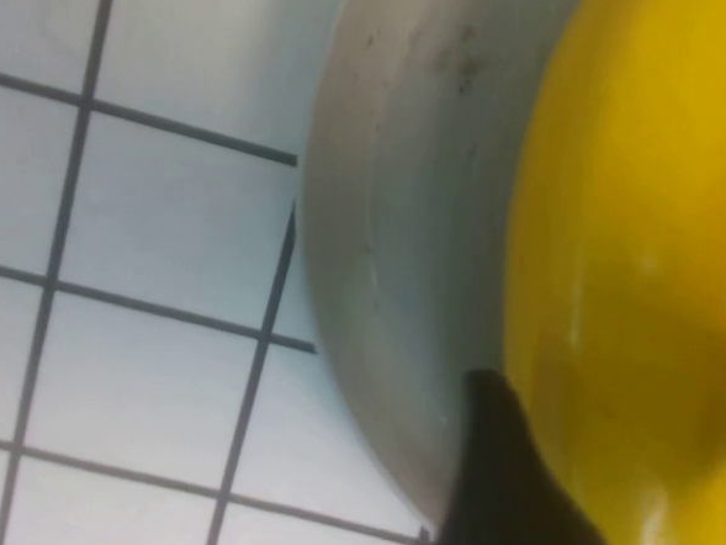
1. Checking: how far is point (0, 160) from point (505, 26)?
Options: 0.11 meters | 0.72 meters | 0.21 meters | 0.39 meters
0.11 meters
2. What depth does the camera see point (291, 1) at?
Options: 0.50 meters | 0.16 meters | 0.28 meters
0.16 meters
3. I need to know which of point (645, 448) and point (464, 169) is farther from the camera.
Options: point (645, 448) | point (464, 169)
point (464, 169)
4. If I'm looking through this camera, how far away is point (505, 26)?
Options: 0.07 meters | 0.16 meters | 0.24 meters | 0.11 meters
0.16 meters
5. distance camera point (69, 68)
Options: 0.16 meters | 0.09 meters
0.16 meters
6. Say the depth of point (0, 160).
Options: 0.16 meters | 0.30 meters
0.16 meters
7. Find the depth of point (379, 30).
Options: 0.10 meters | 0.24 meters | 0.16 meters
0.16 meters
